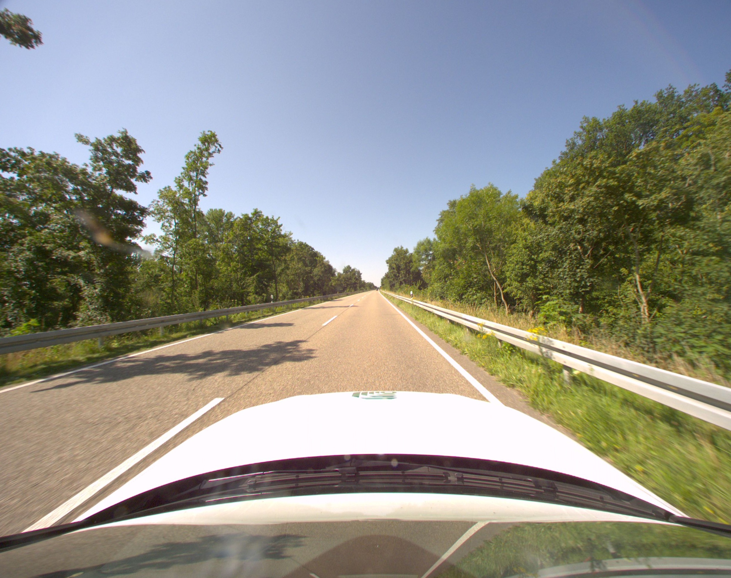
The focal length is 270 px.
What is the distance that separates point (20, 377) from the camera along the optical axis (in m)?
5.00

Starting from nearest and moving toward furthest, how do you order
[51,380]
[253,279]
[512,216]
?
1. [51,380]
2. [512,216]
3. [253,279]

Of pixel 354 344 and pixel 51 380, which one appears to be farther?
pixel 354 344

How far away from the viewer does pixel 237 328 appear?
11.4 meters

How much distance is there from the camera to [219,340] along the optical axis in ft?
28.3

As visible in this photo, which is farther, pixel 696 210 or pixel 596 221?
pixel 696 210

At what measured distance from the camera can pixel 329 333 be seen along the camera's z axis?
964 cm

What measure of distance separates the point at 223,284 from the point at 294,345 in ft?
80.3

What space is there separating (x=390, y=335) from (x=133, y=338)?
9402mm

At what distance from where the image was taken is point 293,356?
6.34 m

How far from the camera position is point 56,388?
453 centimetres

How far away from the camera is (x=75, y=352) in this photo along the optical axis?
25.4ft

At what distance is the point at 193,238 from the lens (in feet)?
74.0

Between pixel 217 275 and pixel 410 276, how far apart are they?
37.8 metres

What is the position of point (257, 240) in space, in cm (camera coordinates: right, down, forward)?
(-1500, -621, 3628)

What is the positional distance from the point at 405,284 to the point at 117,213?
160ft

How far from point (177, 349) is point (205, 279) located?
66.5 ft

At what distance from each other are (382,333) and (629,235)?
9.16 m

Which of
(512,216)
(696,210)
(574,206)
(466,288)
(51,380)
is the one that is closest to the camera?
(51,380)

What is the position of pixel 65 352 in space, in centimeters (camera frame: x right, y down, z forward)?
(-843, 177, 755)

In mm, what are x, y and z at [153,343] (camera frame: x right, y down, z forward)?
(-6467, 1642, 8158)

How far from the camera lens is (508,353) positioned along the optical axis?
5.23 m

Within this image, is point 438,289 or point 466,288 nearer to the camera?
point 466,288
